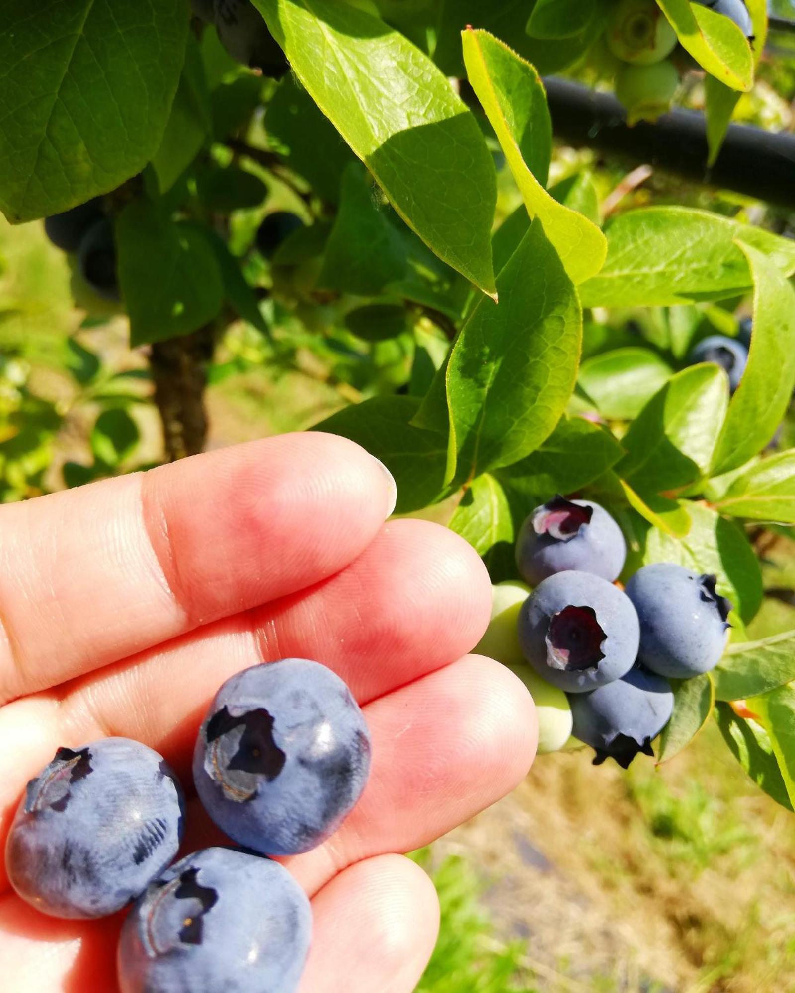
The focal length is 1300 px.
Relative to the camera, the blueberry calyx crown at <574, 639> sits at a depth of 13.8 cm.
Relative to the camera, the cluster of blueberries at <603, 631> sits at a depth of 13.7 cm.
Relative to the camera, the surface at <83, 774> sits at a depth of 14.2 cm.
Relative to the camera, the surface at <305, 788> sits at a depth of 14.0 cm.
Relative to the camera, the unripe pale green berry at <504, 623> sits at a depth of 15.5 cm.
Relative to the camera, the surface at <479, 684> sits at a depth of 15.4 cm.
